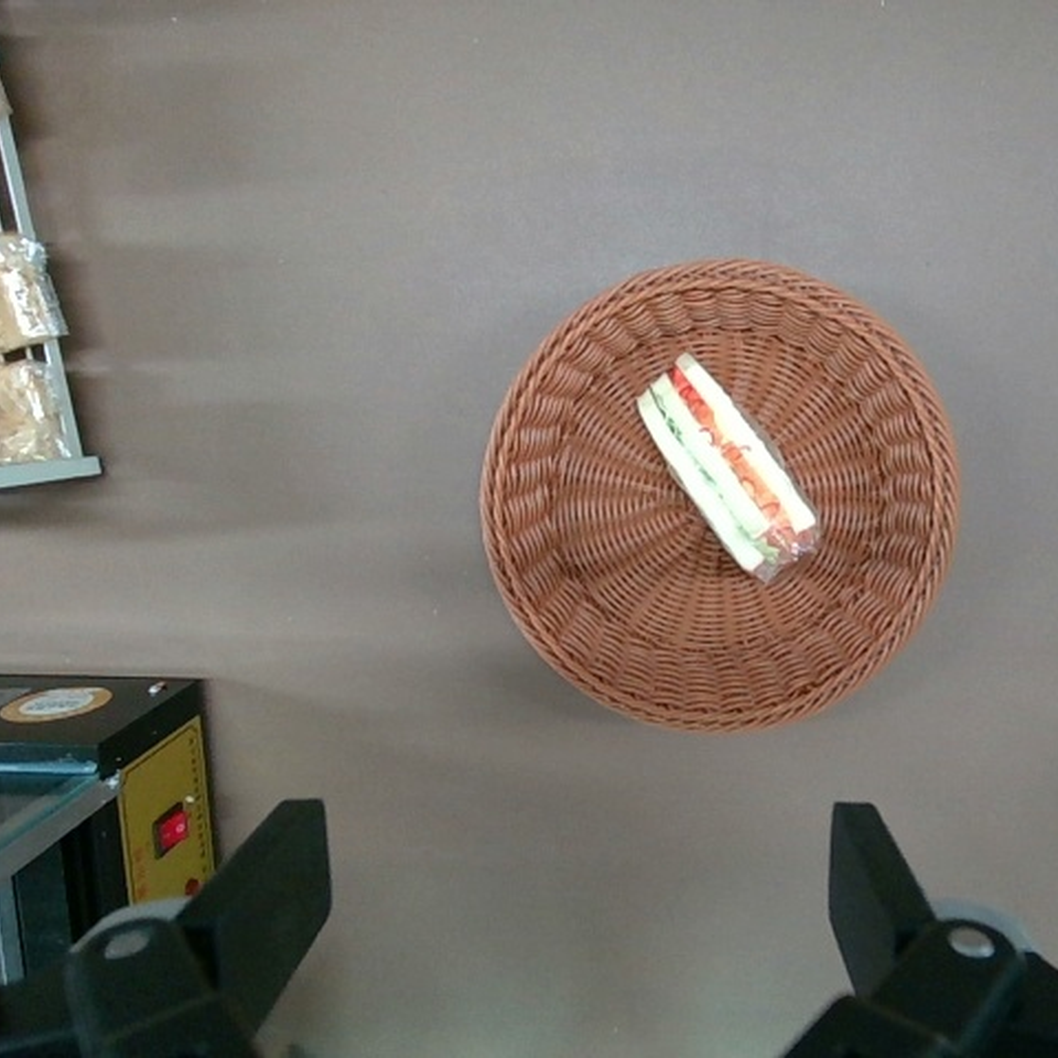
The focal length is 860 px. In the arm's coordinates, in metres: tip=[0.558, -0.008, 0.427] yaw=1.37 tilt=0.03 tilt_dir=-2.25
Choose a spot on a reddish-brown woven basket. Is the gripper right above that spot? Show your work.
Reddish-brown woven basket: pixel (616, 578)
Where the gripper would land: (647, 525)
Error right in the picture ≈ -0.021 m
Error up in the picture ≈ -0.036 m
Picture right, in the arm's axes = (cos(yaw), sin(yaw)) = (cos(1.37), sin(1.37)) = (0.199, 0.980)
Picture up, in the arm's axes = (-sin(yaw), cos(yaw)) = (-0.980, 0.199)
Move = error right × picture right + error up × picture up = -0.021 × (0.199, 0.980) + (-0.036) × (-0.980, 0.199) = (0.031, -0.028) m
Target = tip + move = (0.558, -0.008) + (0.031, -0.028) = (0.589, -0.036) m
Length of the move = √(0.031² + (-0.028)²) = 0.042 m
Lined up (within 0.02 m)? 0.042 ≥ 0.02, so no
